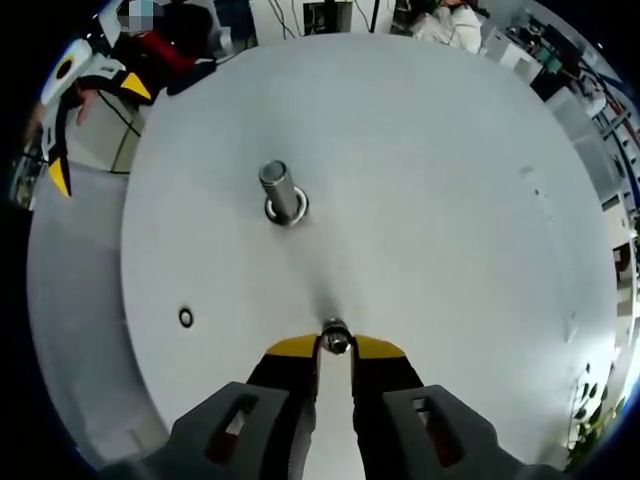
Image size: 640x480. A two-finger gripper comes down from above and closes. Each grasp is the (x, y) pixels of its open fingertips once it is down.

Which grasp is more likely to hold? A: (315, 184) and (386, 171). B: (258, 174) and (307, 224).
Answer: B

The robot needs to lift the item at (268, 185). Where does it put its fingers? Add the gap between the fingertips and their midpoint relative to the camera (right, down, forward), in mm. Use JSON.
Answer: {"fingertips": [[247, 205], [320, 186]], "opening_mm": 56, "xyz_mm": [-32, -36, 148]}

